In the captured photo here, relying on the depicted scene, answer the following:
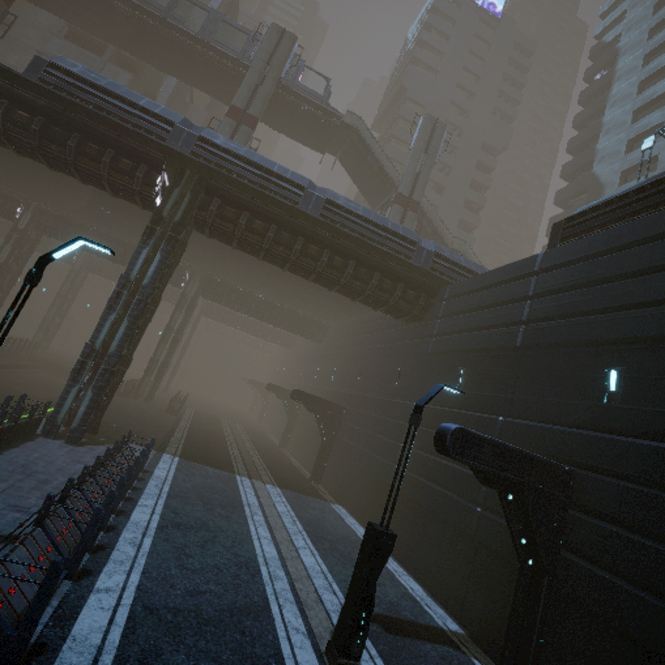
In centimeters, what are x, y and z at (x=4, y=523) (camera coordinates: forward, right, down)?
(926, -675, 388)

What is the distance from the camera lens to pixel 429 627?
11330 mm

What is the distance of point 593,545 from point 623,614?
4.17 feet

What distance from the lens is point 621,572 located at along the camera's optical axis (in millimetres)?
8457

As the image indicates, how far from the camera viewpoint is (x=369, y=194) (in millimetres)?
38168

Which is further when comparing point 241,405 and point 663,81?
point 241,405

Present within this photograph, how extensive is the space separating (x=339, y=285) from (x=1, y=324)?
14.6m

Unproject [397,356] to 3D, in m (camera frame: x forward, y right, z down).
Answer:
(22.85, 3.61, 1.19)

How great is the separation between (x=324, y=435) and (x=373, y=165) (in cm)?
2267

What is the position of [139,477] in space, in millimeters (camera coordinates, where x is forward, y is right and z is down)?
(15449, -6770, 5023)

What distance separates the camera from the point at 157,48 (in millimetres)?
32468

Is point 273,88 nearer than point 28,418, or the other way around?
point 28,418

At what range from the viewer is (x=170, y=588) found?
8.95 m

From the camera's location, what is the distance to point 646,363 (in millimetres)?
9561

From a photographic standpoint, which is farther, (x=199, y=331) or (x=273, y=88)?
(x=199, y=331)

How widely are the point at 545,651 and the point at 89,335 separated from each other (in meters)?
74.2

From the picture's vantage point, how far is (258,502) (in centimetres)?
1775

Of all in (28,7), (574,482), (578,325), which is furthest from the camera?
(28,7)

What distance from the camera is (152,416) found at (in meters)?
30.4

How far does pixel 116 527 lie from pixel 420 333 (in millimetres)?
14890

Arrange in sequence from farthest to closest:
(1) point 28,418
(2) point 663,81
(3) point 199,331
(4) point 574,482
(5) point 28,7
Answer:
1. (3) point 199,331
2. (5) point 28,7
3. (2) point 663,81
4. (1) point 28,418
5. (4) point 574,482

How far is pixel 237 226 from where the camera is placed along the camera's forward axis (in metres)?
18.9

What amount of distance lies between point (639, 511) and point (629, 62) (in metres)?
43.5
